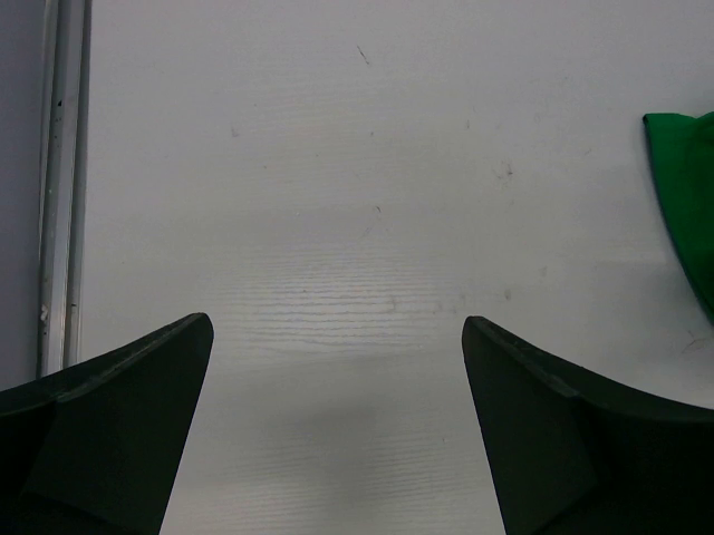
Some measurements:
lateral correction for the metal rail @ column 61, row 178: left
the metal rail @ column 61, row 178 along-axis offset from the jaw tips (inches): 6
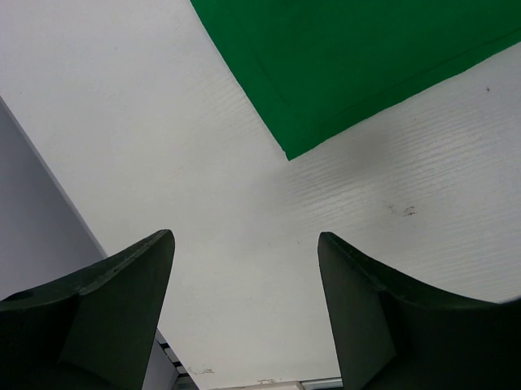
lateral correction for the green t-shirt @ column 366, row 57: right
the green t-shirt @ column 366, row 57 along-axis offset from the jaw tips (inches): 4
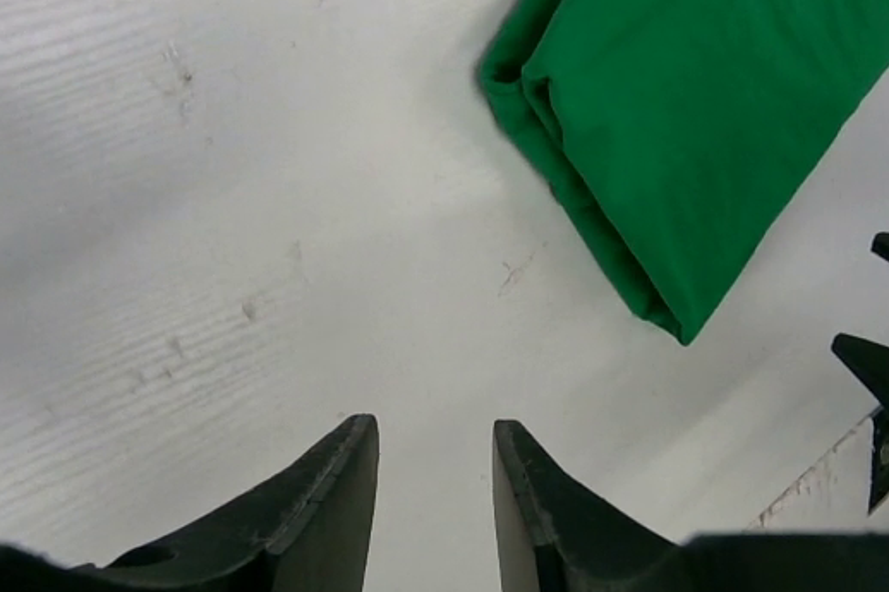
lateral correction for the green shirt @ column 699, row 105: right
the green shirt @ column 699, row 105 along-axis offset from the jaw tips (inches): 9
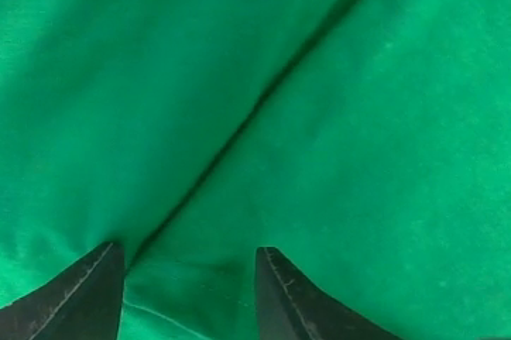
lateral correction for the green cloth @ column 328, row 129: right
